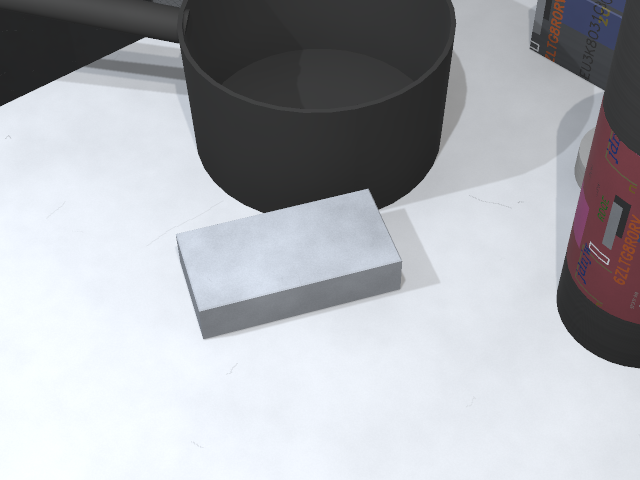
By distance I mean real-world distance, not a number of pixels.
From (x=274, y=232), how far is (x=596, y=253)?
188 mm

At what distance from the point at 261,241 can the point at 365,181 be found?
0.08 metres

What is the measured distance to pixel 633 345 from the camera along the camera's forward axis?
0.63 m

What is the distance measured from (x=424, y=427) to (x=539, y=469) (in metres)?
0.06

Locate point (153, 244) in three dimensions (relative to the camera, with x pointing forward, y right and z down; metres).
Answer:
(0.706, -0.103, 0.003)

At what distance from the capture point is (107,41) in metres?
1.61

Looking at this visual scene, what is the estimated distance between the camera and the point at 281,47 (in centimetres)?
81.2

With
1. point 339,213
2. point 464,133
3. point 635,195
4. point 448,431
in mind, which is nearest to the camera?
point 635,195

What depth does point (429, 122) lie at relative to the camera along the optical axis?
0.70 metres

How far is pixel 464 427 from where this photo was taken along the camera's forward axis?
0.62m

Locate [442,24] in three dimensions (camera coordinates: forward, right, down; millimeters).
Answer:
(723, 77, -136)

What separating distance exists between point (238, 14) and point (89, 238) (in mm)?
186

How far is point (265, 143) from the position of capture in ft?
2.20

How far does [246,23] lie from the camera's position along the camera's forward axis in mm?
782

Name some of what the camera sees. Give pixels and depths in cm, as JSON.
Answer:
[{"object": "box", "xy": [288, 262], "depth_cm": 65.9}]

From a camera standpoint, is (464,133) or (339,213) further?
(464,133)

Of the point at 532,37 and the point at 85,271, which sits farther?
the point at 532,37

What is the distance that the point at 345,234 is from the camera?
672 mm
